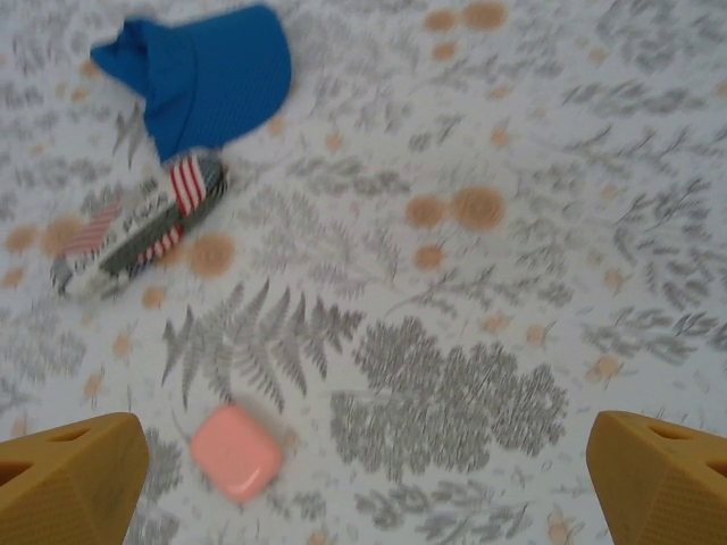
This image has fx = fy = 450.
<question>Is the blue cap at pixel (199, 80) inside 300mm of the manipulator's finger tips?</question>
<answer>no</answer>
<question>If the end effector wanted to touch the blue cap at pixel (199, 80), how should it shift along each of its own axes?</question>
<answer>144mm left, 51mm up, 351mm forward</answer>
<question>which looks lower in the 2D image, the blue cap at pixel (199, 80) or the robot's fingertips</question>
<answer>the robot's fingertips</answer>
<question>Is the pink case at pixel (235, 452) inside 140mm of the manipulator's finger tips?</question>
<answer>no</answer>
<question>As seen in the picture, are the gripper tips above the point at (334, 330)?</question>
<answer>no</answer>
